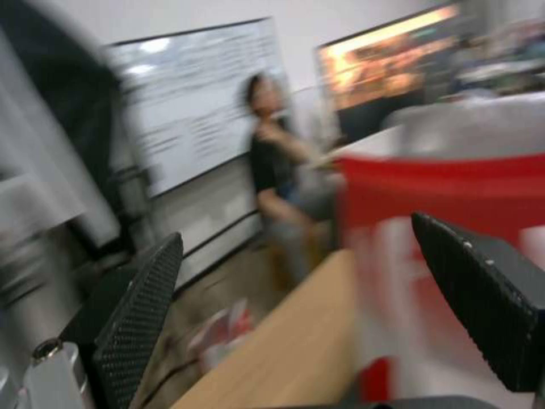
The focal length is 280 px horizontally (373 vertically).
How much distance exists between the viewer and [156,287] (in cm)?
9.6

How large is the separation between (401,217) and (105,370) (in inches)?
11.65

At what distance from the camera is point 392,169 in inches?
11.76

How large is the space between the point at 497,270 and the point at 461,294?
16mm

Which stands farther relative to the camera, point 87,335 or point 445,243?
point 445,243

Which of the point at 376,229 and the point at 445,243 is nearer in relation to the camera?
the point at 445,243

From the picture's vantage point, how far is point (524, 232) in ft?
0.621

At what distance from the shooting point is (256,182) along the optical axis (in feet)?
6.045

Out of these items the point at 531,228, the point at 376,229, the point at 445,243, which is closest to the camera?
the point at 445,243

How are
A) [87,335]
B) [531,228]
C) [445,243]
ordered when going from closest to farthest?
[87,335], [445,243], [531,228]

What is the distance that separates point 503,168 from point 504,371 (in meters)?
0.164

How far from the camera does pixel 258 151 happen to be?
182.5 centimetres

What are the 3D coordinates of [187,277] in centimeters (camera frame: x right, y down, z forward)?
(-79.9, 50.3, 263.9)

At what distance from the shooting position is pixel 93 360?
6.7 centimetres

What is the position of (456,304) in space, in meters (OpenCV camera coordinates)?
(0.064, 0.025, 0.094)

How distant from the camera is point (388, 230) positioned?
327 mm

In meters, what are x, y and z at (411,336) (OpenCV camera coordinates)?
(0.165, 0.114, 0.324)

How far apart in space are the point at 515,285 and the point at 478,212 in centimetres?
17.1

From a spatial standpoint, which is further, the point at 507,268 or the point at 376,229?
the point at 376,229

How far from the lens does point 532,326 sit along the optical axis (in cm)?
6.6

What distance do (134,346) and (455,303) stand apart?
0.105 meters

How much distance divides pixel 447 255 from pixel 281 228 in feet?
5.318

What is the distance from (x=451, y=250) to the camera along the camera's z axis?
0.311 feet
